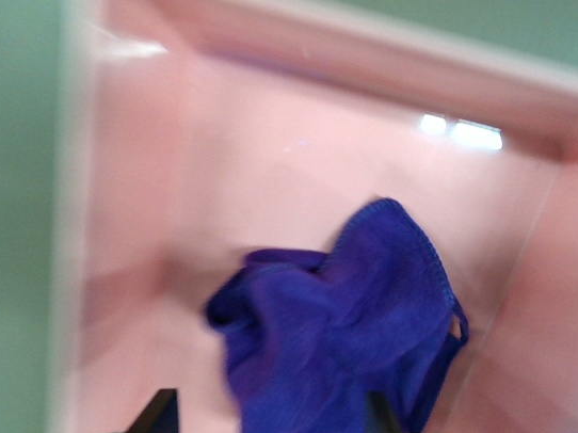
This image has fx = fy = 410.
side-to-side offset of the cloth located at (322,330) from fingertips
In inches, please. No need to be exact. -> Just about 1 in to the right.
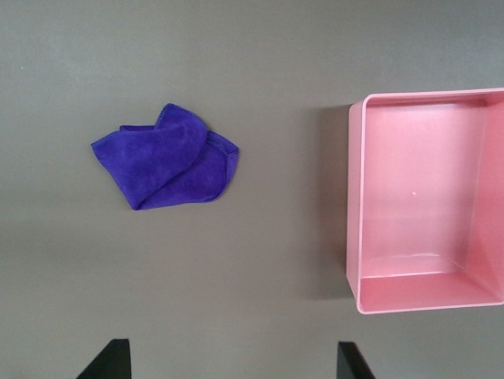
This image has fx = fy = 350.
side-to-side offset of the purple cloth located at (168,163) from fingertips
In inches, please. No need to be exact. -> Just about 5 in to the left.
